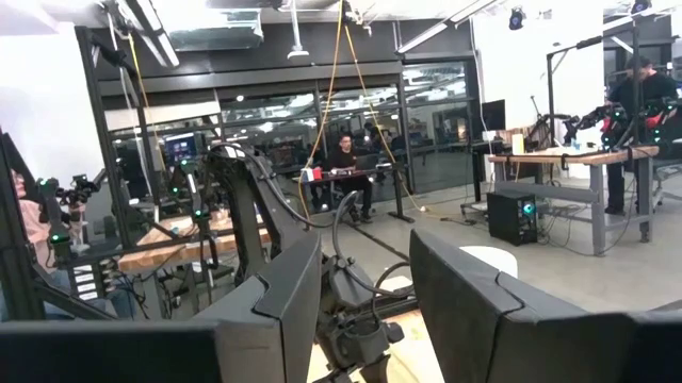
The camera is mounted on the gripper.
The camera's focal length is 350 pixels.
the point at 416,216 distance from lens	15 ft
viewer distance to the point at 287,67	16 ft
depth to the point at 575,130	10 ft
